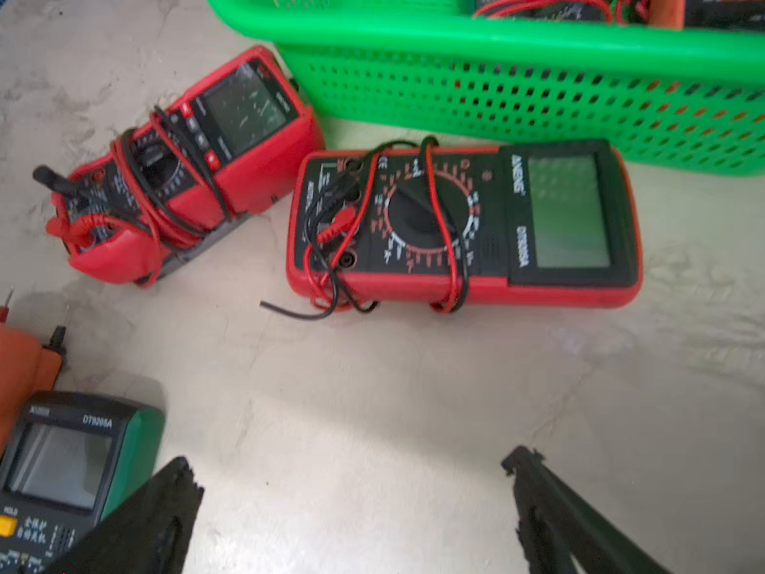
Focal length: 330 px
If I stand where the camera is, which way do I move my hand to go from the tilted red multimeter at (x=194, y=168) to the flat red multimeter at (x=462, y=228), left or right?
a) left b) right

b)

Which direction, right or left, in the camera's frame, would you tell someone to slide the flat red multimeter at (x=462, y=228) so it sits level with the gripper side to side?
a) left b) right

a)

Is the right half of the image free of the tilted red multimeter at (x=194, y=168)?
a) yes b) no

a)

